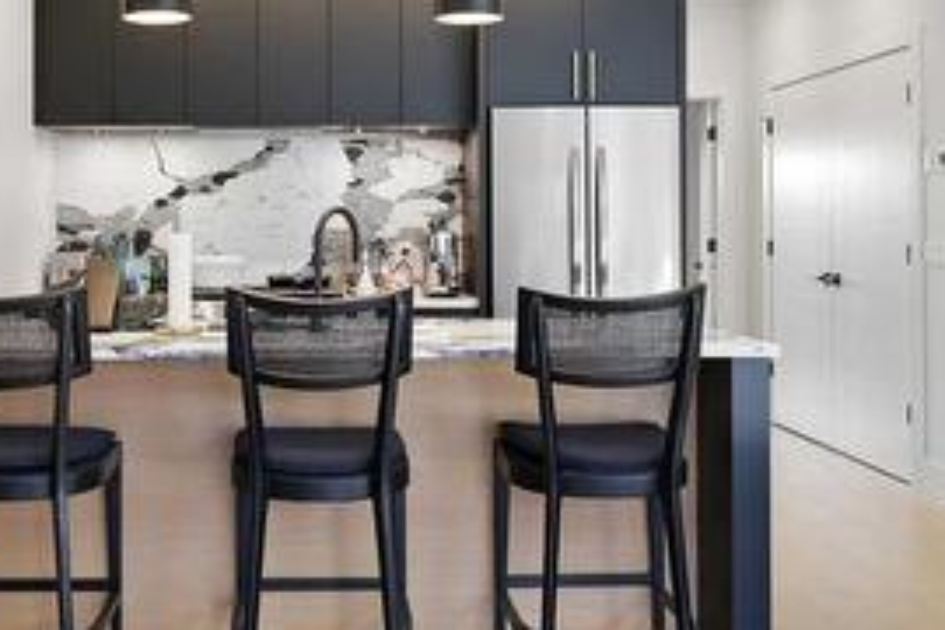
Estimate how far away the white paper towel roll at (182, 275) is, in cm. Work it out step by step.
Opposite edges: (180, 231), (180, 331)
Real size ≈ 30.5 cm
Size in pixels = 331 - 231 = 100 px
Focal length ≈ 1250 px
Distance = focal length × real size / size in pixels = 1250 × 30.5 / 100 = 381.2 cm
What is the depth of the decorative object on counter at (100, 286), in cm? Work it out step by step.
Opposite edges: (102, 253), (102, 331)
Real size ≈ 25.1 cm
Size in pixels = 331 - 253 = 78 px
Distance = focal length × real size / size in pixels = 1250 × 25.1 / 78 = 402.2 cm
